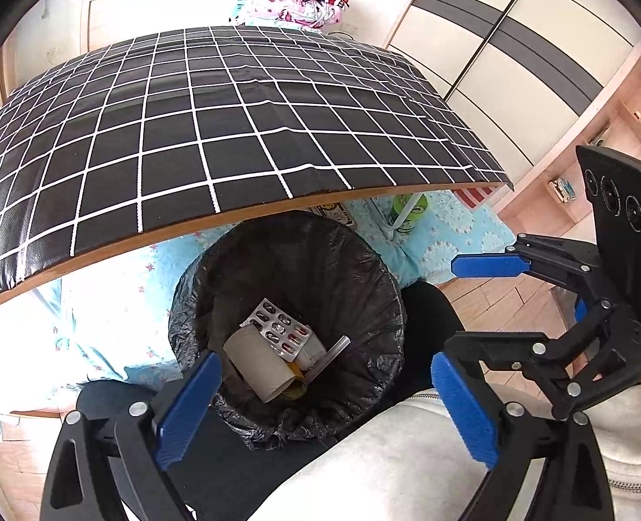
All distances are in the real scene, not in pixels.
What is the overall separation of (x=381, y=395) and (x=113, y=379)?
372 mm

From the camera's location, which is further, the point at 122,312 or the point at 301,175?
the point at 122,312

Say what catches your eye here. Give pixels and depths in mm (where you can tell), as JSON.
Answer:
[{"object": "pale padded sleeve", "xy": [386, 473]}, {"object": "cardboard tube", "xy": [255, 360], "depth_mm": 320}, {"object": "silver pill blister pack", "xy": [281, 327], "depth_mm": 383}, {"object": "green bottle", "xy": [409, 210], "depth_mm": 499}]

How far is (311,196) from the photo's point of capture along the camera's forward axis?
179 mm

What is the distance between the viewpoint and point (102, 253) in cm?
11.6

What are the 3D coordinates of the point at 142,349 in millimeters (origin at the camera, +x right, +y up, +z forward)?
(-264, -126, 315)

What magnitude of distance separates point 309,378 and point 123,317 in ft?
0.990

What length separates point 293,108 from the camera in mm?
234

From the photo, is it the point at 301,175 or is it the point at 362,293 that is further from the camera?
the point at 362,293

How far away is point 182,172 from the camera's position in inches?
6.12

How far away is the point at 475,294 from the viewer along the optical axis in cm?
124.5

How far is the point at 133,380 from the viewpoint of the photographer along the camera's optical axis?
29.4cm

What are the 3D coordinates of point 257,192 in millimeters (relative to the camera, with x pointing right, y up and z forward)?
(-40, 44, 164)

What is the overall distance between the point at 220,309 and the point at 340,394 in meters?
0.183

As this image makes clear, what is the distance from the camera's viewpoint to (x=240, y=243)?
25.9 cm

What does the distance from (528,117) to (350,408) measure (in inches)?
71.55

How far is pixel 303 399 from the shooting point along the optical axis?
0.330 metres

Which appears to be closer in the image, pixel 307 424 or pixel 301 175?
pixel 301 175
